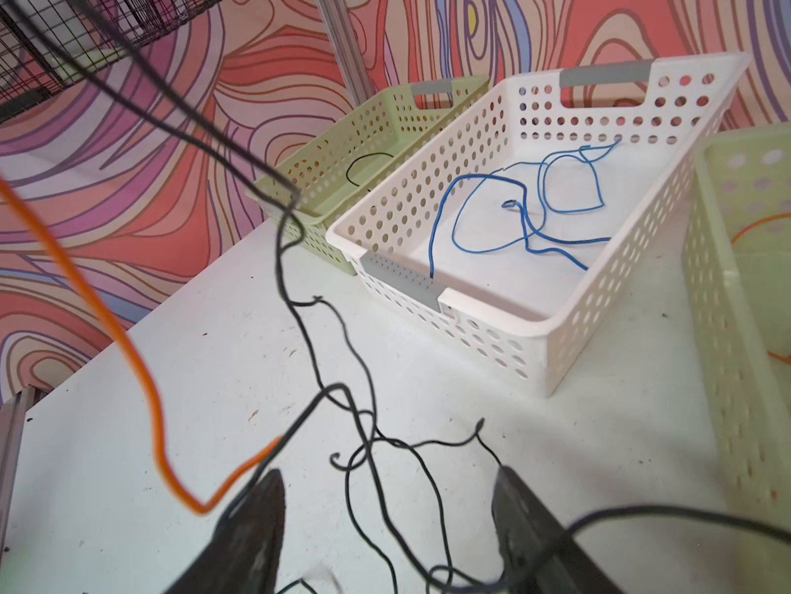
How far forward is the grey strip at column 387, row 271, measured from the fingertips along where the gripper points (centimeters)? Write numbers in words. Fifteen centimetres.
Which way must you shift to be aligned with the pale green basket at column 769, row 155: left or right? Right.
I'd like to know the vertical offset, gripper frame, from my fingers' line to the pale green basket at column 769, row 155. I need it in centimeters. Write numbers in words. Up seven centimetres.
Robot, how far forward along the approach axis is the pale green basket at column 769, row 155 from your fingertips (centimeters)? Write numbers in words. Fourteen centimetres.
